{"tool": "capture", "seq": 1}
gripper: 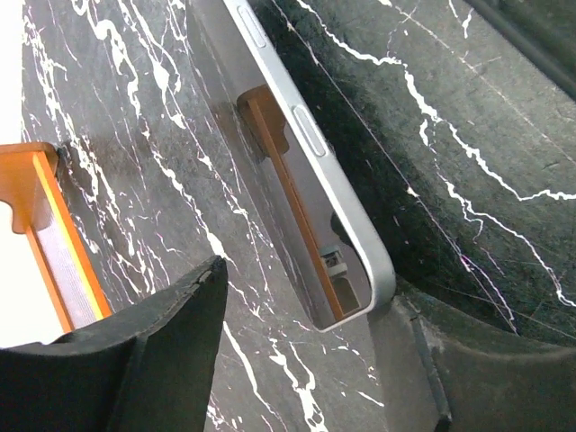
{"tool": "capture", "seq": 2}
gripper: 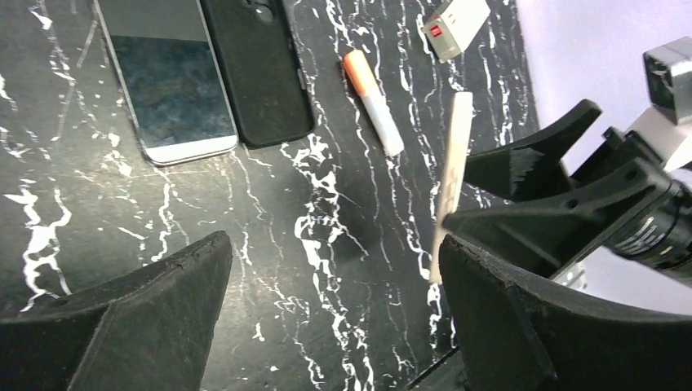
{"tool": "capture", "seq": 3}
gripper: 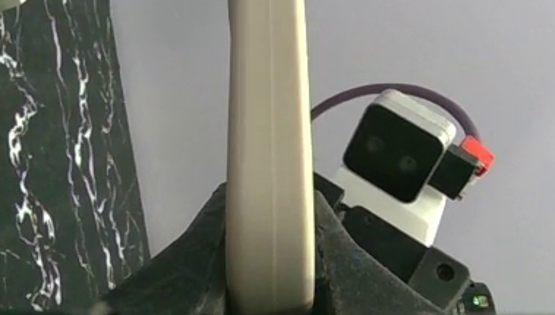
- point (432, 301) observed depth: 27 cm
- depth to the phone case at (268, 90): 10 cm
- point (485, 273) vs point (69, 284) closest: point (69, 284)
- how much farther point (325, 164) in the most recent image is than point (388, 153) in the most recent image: 45 cm
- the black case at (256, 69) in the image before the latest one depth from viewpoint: 31 cm
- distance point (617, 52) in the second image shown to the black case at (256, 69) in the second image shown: 60 cm
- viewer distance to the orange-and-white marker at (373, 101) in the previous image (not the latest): 37 cm
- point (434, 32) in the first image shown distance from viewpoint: 11 cm
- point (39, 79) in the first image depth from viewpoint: 42 cm
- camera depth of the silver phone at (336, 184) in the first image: 10 cm
